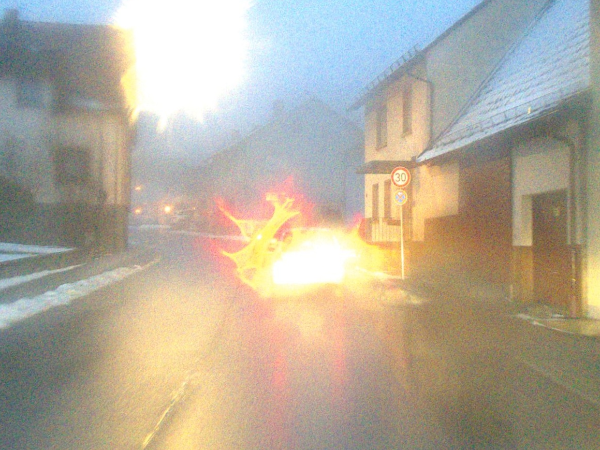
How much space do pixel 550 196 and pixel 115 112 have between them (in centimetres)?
2237

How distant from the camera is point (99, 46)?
3756cm

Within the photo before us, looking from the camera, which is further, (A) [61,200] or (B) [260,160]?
(B) [260,160]

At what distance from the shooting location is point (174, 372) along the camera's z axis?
885cm

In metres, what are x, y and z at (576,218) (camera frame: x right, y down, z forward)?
(4.89, -0.11, 14.55)

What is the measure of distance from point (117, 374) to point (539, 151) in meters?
10.6

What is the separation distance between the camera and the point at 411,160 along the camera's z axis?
24.6m

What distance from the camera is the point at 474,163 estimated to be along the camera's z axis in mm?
20624

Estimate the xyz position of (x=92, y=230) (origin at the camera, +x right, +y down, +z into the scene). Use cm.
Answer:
(-746, 19, 3057)

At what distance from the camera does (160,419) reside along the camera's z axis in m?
6.72

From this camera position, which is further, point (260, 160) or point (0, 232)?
point (260, 160)

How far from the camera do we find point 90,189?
3407 centimetres

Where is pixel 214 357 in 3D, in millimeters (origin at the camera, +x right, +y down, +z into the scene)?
(-1008, 1483, 9868)

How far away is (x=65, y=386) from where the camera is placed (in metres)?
8.05

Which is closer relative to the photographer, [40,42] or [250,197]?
[40,42]

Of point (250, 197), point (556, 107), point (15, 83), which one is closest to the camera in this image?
point (556, 107)

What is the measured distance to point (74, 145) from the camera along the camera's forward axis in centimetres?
3414

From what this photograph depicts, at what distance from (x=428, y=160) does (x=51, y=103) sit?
17006 millimetres

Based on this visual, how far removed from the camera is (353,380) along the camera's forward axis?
8.30 m

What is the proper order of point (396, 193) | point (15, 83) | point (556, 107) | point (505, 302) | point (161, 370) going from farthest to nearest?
point (15, 83)
point (396, 193)
point (505, 302)
point (556, 107)
point (161, 370)

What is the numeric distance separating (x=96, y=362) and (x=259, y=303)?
7559 millimetres

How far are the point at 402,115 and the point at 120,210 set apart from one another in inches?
518

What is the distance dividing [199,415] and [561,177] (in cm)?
1063
